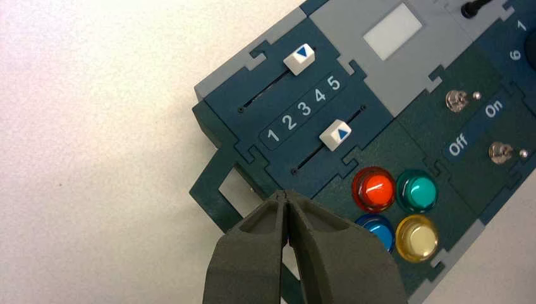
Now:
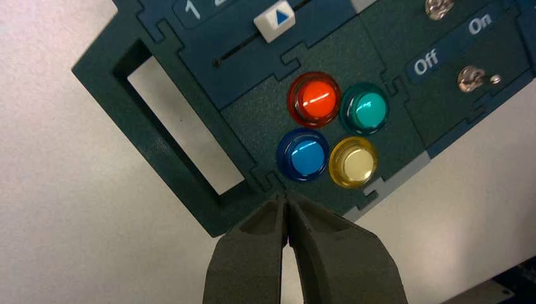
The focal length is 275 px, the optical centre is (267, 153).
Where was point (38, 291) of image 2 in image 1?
out of view
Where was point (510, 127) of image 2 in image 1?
out of view
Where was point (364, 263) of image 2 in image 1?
on the gripper
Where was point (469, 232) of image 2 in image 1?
out of view
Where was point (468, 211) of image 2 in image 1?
out of view
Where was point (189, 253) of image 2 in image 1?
out of view
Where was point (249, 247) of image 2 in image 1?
on the gripper
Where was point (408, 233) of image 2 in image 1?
out of view
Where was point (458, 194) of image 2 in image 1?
out of view
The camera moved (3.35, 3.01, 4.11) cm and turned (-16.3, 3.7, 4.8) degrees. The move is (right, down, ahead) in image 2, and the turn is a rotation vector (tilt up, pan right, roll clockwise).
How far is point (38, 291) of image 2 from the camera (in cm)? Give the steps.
Same point in image 1: out of view, so can't triangulate
Estimated depth ≈ 22.9 cm
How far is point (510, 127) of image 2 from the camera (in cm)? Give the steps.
Same point in image 1: out of view, so can't triangulate
Estimated depth ≈ 30.8 cm
